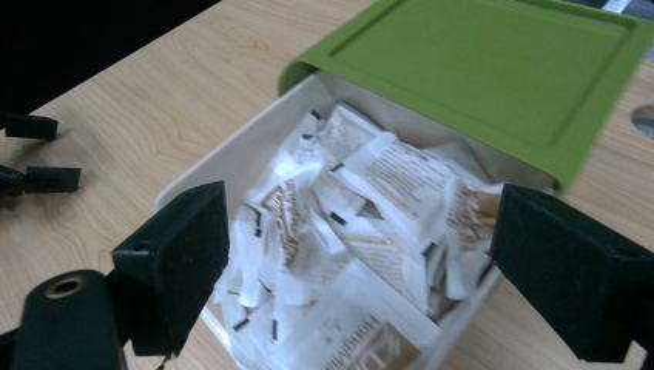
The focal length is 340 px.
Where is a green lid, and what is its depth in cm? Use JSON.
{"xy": [511, 68], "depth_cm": 16.2}
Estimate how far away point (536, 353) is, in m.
0.199
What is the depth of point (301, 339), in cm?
15.8
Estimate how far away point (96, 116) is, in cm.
37.7
